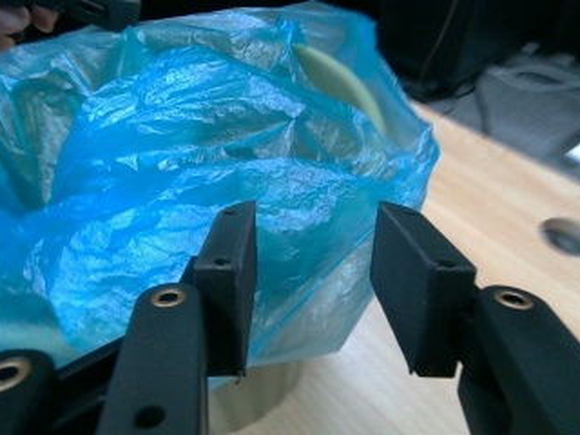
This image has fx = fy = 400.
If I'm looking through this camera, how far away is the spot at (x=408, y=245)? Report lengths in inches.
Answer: From where the picture was taken, the spot at (x=408, y=245) is about 3.3in away.
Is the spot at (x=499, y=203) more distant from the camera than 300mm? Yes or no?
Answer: yes
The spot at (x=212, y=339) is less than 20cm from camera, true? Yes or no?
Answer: yes
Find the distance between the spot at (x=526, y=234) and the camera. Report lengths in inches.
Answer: The z-distance from the camera to the spot at (x=526, y=234) is 15.3in.
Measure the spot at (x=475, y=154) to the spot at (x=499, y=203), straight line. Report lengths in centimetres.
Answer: From the spot at (x=475, y=154) to the spot at (x=499, y=203) it is 8.2cm.
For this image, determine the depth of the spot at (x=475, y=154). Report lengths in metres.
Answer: The depth of the spot at (x=475, y=154) is 0.473m.
